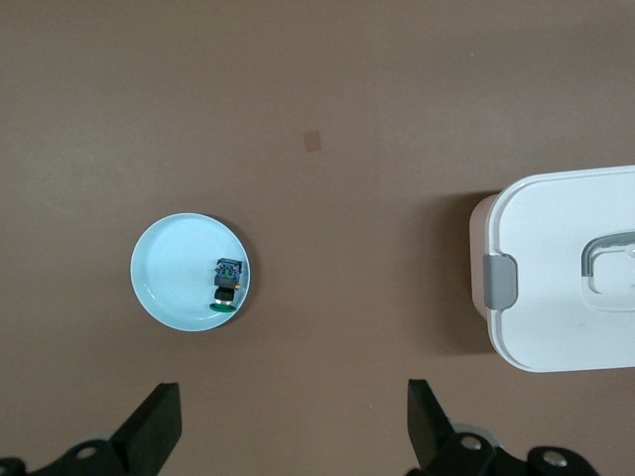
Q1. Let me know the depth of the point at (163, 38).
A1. That's 56.1 cm.

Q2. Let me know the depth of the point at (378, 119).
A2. That's 57.1 cm.

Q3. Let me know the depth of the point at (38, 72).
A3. That's 57.0 cm.

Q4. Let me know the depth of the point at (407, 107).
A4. That's 56.7 cm.

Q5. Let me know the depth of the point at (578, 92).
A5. That's 56.0 cm.

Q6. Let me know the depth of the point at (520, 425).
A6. That's 62.7 cm.

